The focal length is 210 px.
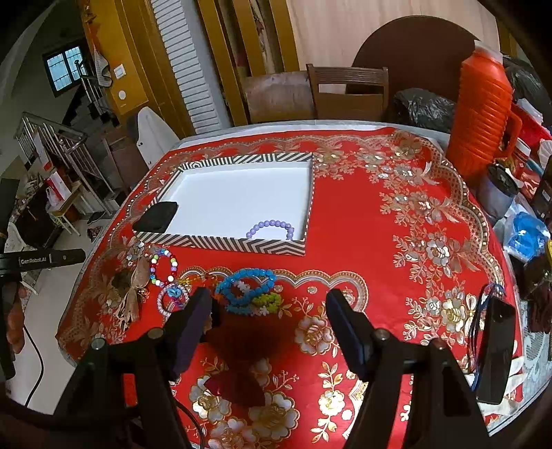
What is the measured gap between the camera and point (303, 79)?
81.3 centimetres

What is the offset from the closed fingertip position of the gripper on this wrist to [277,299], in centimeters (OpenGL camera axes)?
(1.3, -4.2, -12.7)

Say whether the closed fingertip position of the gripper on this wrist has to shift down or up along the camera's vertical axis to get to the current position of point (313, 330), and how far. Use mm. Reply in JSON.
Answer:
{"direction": "down", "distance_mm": 76}

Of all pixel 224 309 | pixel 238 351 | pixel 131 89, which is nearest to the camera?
pixel 238 351

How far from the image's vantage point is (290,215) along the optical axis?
13.77 inches

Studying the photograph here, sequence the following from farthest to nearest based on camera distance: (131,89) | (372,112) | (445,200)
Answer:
(131,89) > (372,112) > (445,200)

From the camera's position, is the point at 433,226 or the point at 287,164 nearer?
the point at 433,226

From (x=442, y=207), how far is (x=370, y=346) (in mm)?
393

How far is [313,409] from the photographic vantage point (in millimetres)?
168

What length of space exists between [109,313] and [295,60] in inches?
47.44

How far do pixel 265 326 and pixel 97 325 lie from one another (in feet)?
1.056

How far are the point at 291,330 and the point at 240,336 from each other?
0.062 meters

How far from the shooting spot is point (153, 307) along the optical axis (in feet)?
0.935

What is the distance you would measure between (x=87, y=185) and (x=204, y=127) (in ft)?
5.511

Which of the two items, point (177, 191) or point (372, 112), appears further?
point (372, 112)

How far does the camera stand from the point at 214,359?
224mm

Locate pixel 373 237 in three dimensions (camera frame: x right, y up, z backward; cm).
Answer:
(16.4, -0.2, -29.5)

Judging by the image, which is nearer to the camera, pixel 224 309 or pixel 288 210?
pixel 224 309

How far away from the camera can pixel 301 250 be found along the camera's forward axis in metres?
0.286

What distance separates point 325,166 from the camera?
0.430 metres

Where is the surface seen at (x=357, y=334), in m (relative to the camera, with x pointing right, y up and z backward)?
(0.035, -0.038, -0.070)

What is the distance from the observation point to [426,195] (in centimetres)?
32.4

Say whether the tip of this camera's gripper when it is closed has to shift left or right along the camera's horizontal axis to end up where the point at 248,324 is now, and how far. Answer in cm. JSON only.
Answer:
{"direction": "left", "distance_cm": 2.4}

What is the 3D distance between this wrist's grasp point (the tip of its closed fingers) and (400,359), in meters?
0.089

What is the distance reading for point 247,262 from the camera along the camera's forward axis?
31.1cm

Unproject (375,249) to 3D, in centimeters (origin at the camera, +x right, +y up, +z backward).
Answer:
(16.0, -1.9, -28.2)

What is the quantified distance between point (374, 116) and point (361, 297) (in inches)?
37.75
